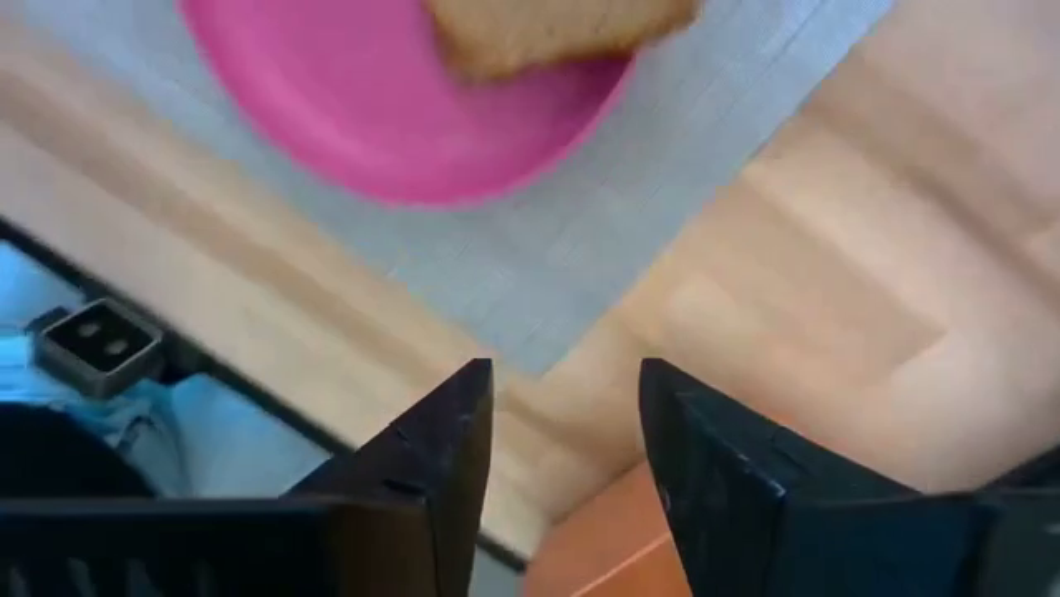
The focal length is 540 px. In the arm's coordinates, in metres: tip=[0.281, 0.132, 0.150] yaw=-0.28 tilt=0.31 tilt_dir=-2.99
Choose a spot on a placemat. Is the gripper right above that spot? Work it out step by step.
Placemat: pixel (520, 266)
Going straight down, the gripper lands at: (649, 183)
Error right in the picture ~ -0.059 m
Error up in the picture ~ -0.046 m
Picture right, in the arm's axes = (cos(yaw), sin(yaw)) = (cos(-0.28), sin(-0.28)) = (0.961, -0.276)
Picture up, in the arm's axes = (-sin(yaw), cos(yaw)) = (0.276, 0.961)
Move = error right * picture right + error up * picture up = -0.059 * (0.961, -0.276) + (-0.046) * (0.276, 0.961) = (-0.069, -0.028) m
Goal = tip + move = (0.281, 0.132) + (-0.069, -0.028) = (0.212, 0.104) m
Length of the move = sqrt((-0.069)**2 + (-0.028)**2) = 0.074 m
Lined up (within 0.02 m)? 0.074 >= 0.02, so no
